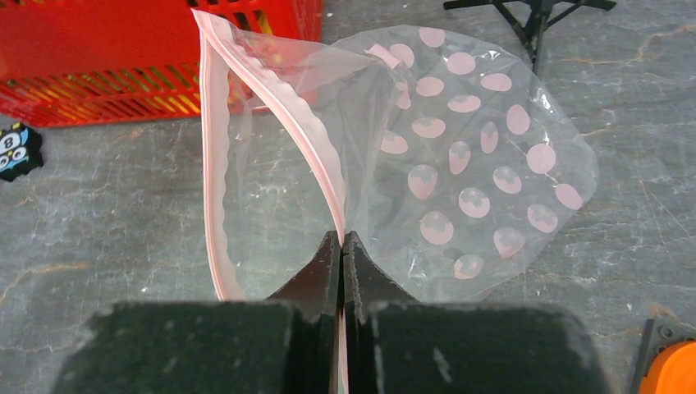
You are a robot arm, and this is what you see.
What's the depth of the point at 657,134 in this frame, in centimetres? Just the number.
34.8
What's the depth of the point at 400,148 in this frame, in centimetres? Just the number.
35.6
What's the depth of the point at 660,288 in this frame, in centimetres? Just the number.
30.2
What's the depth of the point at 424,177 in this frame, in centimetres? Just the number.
34.6
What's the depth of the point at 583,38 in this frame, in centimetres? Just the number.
39.8
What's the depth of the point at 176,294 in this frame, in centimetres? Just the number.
36.2
